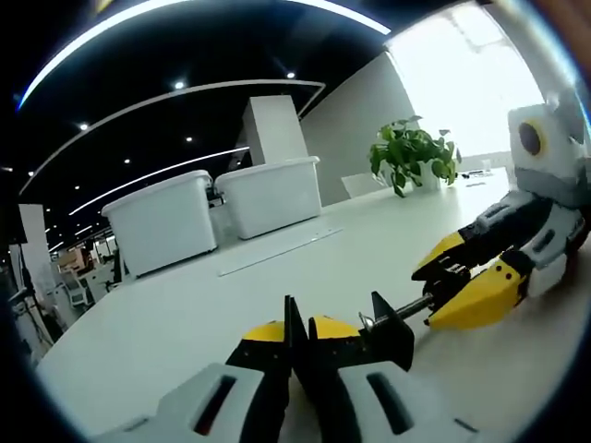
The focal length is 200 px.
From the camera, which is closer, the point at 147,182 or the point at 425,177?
the point at 425,177

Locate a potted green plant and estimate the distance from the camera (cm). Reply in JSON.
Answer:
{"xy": [411, 152], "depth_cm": 61.6}

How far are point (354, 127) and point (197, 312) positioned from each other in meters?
3.366

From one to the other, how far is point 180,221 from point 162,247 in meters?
0.114

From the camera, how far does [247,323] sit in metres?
0.166

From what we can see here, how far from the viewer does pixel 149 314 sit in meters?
0.209

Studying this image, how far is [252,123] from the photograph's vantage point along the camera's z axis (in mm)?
2724

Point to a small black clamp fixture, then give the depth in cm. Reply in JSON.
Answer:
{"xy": [388, 330], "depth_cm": 7.9}

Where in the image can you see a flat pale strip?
(277, 251)

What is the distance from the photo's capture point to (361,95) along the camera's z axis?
2483mm

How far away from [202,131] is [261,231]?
398.7 centimetres

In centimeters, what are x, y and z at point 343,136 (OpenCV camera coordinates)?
(74.1, -159.3, 321.0)

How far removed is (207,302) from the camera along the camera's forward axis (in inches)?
9.06

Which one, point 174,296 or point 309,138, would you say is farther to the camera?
point 309,138

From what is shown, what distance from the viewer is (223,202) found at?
26.81 inches

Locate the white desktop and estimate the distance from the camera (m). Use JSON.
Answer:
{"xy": [166, 323], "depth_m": 0.180}

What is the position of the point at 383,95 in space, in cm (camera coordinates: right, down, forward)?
(115.2, -181.9, 212.9)

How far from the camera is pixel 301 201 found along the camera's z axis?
2.444ft

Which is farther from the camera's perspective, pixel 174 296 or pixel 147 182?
pixel 147 182

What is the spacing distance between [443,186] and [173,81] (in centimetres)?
315.2

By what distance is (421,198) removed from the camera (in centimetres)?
53.9
